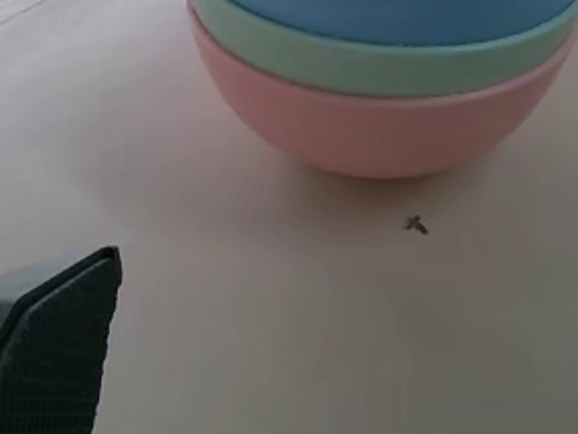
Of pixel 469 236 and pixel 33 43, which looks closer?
pixel 469 236

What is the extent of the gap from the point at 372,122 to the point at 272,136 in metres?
0.036

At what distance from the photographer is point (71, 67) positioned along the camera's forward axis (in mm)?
321

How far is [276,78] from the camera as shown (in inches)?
8.87

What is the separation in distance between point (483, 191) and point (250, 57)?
0.296 ft

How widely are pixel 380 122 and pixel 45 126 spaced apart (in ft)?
0.442

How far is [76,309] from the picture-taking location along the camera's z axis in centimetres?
8.7

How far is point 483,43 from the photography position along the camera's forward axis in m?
0.207

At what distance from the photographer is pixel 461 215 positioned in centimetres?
25.3

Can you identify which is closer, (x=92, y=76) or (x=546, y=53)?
(x=546, y=53)

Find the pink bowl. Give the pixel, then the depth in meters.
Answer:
(370, 122), 0.223 meters

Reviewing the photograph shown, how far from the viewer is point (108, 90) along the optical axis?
1.020 ft

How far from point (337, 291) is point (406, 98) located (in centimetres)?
5.9

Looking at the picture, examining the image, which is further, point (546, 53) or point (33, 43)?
point (33, 43)

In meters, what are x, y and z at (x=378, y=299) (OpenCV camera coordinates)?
(0.026, 0.024, 0.230)

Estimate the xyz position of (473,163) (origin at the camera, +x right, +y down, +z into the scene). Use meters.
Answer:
(0.063, -0.018, 0.271)

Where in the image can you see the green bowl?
(370, 59)

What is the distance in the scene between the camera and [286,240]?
9.77 inches

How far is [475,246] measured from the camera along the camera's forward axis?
0.799 ft
